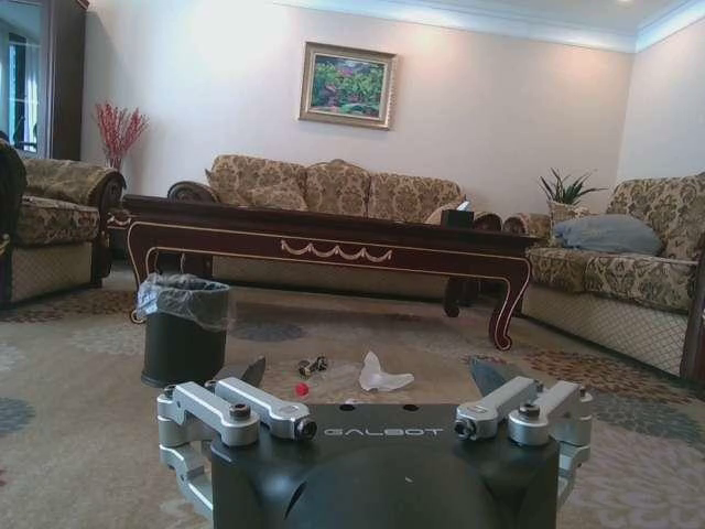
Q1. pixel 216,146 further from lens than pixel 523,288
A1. Yes.

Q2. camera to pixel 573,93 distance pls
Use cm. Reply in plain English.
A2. Relative to the camera, pixel 573,93 sits at a depth of 385 centimeters.

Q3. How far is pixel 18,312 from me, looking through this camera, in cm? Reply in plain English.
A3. The distance between the lens and pixel 18,312 is 168 centimeters.

